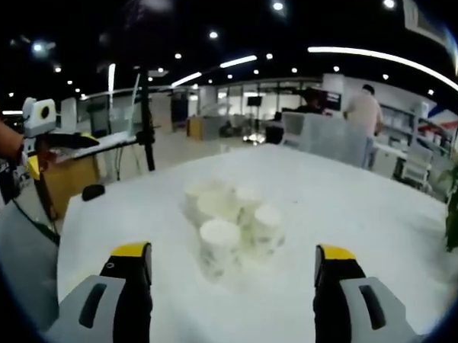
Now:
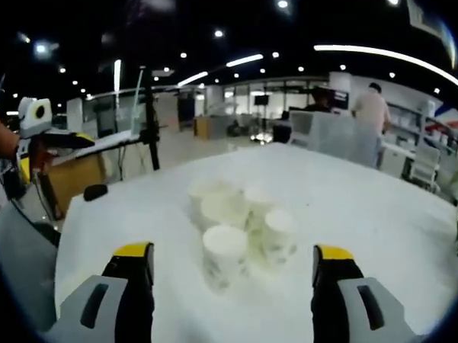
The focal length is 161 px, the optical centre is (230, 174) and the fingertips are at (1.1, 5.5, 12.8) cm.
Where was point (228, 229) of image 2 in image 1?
[222, 223]
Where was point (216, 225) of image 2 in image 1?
[211, 220]
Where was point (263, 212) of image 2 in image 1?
[252, 208]
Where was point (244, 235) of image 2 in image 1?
[236, 228]
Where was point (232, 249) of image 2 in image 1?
[226, 240]
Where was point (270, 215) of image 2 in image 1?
[259, 211]
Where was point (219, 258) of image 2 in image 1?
[215, 248]
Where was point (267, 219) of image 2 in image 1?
[257, 214]
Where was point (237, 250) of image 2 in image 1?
[231, 242]
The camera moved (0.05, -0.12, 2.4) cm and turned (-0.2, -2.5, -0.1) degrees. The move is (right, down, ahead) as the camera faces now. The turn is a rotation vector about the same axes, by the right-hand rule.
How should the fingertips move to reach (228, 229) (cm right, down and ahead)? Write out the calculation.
Same point in image 1: (222, 223)
Lens distortion: small
Corrected for the turn = (222, 223) rotated by (0.2, 2.5, 0.1) degrees = (229, 222)
Parallax in y = 222 - 229 = -7 px, too small to triangulate
Depth ≈ 18.6 cm
Right of the camera ≈ -0.3 cm
Down from the camera ≈ 6.6 cm
Offset = (right, down, depth) - fingertips = (-0.3, 6.6, 18.6) - (1.1, 5.5, 12.8) = (-1.4, 1.1, 5.8) cm
Between the fingers? no
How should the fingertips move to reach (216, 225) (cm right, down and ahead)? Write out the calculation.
Same point in image 1: (211, 220)
Lens distortion: small
Corrected for the turn = (211, 220) rotated by (0.2, 2.5, 0.1) degrees = (218, 219)
Parallax in y = 219 - 225 = -6 px, too small to triangulate
Depth ≈ 19.3 cm
Right of the camera ≈ -1.7 cm
Down from the camera ≈ 6.4 cm
Offset = (right, down, depth) - fingertips = (-1.7, 6.4, 19.3) - (1.1, 5.5, 12.8) = (-2.8, 0.9, 6.5) cm
Between the fingers? no
